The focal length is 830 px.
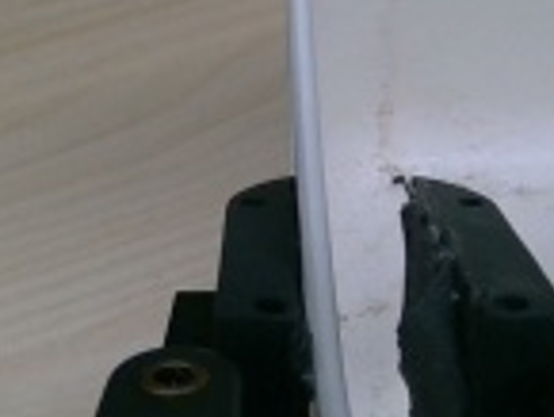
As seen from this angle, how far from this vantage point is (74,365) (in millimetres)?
224

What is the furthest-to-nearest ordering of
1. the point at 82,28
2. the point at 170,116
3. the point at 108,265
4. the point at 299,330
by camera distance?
the point at 82,28 → the point at 170,116 → the point at 108,265 → the point at 299,330

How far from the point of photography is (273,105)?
27.7 centimetres

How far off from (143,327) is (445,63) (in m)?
0.109

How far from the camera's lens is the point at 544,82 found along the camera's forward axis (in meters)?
0.222

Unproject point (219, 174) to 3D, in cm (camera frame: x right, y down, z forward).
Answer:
(-1.8, -1.1, 26.1)

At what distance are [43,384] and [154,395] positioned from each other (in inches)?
6.37

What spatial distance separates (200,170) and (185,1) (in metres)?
0.077

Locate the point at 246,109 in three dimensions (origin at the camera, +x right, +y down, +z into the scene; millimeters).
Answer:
(-10, -33, 276)

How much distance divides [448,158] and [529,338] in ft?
0.508

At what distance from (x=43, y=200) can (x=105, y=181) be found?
0.019m

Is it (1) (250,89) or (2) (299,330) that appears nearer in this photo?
(2) (299,330)

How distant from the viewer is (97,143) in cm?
26.7

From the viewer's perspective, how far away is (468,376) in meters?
0.079

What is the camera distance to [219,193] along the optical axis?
0.257 metres

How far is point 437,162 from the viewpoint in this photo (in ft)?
0.743

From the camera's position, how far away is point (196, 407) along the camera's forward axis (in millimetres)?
70

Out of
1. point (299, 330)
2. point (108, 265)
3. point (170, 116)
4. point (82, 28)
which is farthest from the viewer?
point (82, 28)

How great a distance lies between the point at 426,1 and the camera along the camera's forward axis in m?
0.206

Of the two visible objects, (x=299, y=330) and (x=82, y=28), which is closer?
(x=299, y=330)

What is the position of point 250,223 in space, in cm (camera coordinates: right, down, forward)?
(-0.3, 0.2, 9.7)

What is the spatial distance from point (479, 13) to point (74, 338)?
13.8 cm

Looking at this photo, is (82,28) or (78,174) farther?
(82,28)
